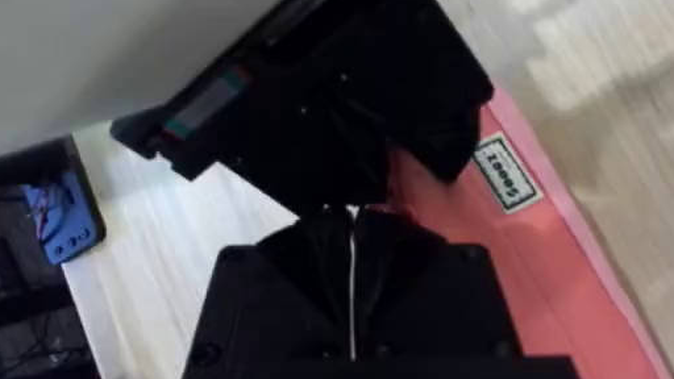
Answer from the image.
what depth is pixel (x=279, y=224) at Approx. 33 cm.
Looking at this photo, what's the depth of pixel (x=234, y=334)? Approx. 14 cm.
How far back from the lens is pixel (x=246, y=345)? Approx. 13 cm.
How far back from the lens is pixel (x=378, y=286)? Approx. 15 cm.
